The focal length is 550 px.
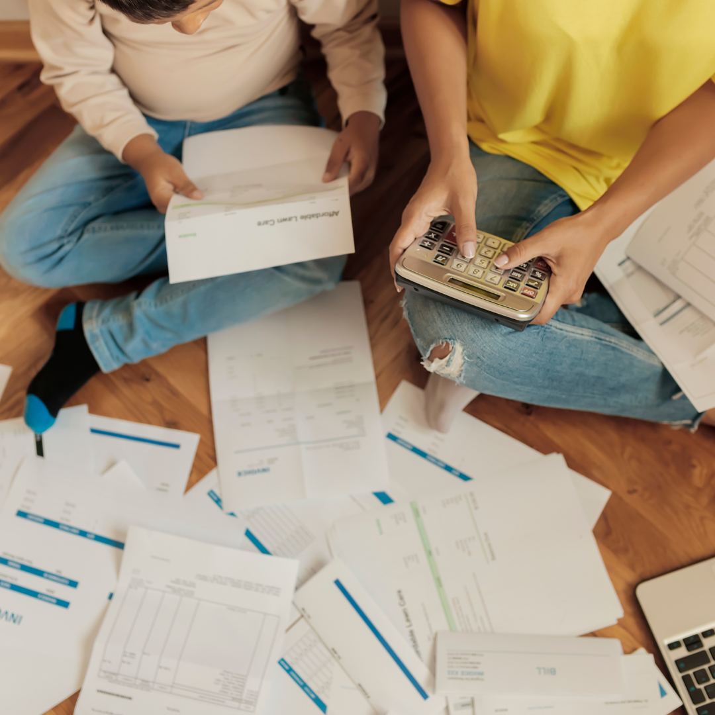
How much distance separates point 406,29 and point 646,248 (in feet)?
1.33

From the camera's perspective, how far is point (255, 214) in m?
0.63

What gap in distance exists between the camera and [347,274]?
35.0 inches

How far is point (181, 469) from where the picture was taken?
776mm

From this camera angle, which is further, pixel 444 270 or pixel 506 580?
pixel 506 580

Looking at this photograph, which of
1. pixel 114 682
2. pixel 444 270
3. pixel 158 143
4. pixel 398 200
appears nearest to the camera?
pixel 444 270

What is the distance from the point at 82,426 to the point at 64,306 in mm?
205

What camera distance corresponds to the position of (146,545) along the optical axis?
0.72 metres

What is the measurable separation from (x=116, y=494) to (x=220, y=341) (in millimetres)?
261

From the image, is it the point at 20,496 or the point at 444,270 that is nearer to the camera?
the point at 444,270

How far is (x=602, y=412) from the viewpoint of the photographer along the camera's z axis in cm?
73

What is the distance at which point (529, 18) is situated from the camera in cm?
55

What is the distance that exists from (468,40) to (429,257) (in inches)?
12.0

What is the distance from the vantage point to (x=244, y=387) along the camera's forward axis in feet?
2.68

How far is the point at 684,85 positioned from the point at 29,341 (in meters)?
0.93

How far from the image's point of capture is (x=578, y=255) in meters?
0.55

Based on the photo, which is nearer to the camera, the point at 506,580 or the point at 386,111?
the point at 506,580

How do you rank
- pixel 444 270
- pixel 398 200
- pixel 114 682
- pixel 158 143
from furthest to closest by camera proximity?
pixel 398 200, pixel 158 143, pixel 114 682, pixel 444 270

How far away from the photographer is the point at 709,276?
66 centimetres

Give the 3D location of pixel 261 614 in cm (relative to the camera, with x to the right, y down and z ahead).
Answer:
(-12, 32, 69)

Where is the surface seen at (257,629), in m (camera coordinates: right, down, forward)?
(-0.13, 0.34, 0.69)

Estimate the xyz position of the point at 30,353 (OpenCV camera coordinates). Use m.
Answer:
(-0.50, -0.01, 0.84)

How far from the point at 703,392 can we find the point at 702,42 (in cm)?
37
